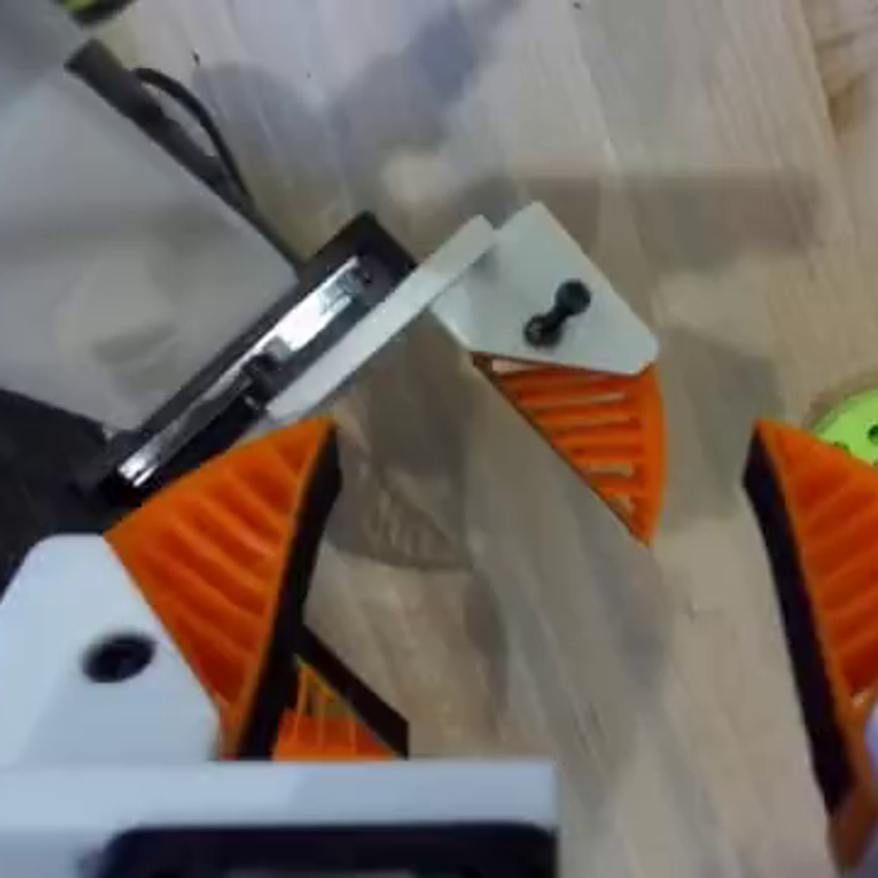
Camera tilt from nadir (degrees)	17 degrees
